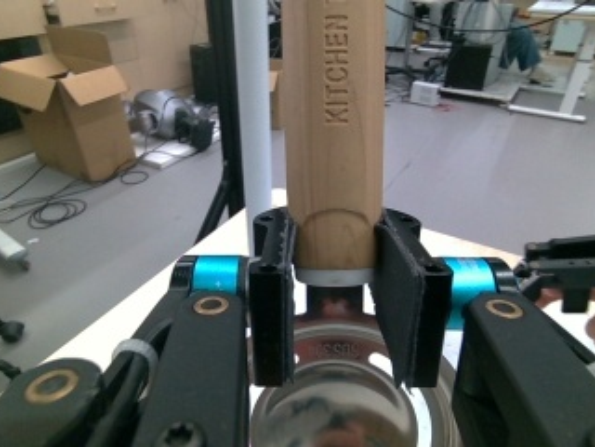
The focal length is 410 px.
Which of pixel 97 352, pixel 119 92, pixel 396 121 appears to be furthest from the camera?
pixel 396 121

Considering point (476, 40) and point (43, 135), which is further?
point (476, 40)

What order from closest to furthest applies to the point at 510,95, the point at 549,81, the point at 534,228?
the point at 534,228, the point at 510,95, the point at 549,81

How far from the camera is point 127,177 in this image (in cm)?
204.2

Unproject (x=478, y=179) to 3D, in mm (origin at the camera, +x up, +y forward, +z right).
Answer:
(224, 2071, 929)

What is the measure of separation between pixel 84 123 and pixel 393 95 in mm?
2366

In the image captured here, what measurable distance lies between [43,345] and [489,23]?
3.629m

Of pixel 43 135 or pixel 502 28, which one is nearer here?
pixel 43 135

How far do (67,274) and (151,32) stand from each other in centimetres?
190.7

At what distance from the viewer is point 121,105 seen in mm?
1976

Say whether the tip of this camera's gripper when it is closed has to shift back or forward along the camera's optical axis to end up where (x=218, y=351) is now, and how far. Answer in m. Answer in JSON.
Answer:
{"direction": "back", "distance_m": 0.054}

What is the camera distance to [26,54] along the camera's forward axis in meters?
2.132

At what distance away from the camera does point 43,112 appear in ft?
6.163

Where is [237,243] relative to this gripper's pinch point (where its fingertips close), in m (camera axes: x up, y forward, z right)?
(-0.020, 0.445, -0.092)

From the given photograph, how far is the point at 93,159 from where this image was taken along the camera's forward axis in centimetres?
194.1

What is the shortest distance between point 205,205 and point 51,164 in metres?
0.968

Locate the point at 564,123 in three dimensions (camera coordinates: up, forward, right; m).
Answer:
(0.683, 2.768, 1.834)

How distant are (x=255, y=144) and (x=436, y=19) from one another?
14.332 feet

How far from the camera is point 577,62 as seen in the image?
2.726 m

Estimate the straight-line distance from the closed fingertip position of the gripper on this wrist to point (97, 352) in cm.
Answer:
37.6

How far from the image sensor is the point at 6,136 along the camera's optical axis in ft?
7.009

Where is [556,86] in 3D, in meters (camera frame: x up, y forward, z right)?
(1.195, 3.520, 2.268)

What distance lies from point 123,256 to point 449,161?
1.742 meters

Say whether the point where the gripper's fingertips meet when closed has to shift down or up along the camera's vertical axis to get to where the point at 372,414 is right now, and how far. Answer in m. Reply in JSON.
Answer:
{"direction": "down", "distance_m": 0.031}

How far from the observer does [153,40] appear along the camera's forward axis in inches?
105.77

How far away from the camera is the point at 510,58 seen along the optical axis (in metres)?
3.540
